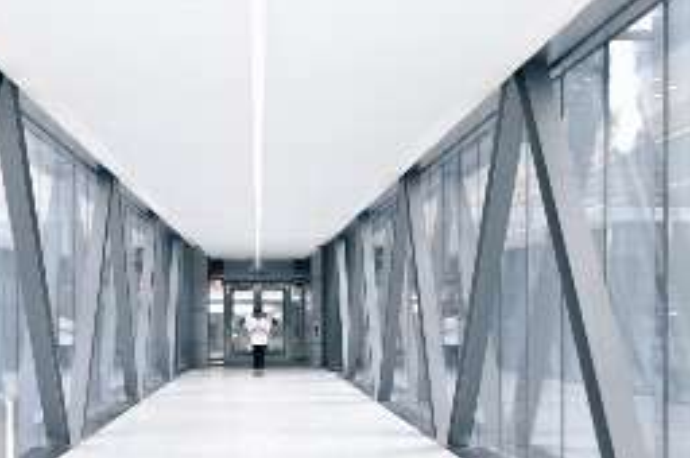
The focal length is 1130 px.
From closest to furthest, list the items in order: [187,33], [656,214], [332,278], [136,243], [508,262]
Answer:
[187,33]
[656,214]
[508,262]
[136,243]
[332,278]

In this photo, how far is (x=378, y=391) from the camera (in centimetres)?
2247

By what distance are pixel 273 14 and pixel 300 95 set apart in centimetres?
271

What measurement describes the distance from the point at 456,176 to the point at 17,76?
37.0ft

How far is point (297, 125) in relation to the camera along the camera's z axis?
11879mm

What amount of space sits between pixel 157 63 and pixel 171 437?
25.6ft

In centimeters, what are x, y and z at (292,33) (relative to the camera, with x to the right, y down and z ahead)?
(-38, -136, 808)

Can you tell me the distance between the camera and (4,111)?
1031 centimetres

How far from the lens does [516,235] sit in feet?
51.1

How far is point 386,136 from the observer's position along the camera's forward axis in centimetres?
1300

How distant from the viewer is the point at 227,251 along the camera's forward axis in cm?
3390

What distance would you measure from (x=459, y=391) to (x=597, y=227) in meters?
2.61

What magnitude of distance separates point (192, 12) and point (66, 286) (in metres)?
13.5

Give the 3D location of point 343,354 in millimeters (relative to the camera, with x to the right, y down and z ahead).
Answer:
(-55, 3470, 31169)

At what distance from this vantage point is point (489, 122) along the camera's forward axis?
48.3 ft

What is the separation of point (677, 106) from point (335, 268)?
23584mm

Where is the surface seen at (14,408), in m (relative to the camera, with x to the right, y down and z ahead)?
(-3.32, 1.80, 11.09)

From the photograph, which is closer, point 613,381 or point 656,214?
point 613,381

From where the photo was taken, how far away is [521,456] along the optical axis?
16736 millimetres

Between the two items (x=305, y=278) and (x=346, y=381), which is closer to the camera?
(x=346, y=381)

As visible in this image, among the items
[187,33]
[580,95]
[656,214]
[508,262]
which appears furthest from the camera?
[508,262]

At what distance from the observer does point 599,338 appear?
8.66 m
